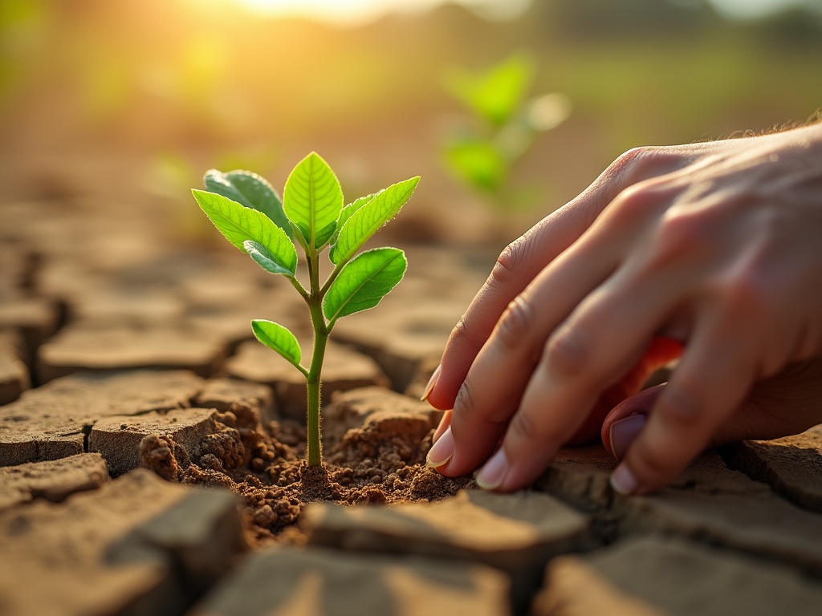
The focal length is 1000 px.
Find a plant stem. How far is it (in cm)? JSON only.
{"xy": [315, 366], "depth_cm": 30.5}
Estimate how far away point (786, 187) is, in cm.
26.5
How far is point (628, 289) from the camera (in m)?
0.256
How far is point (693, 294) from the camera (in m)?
0.253
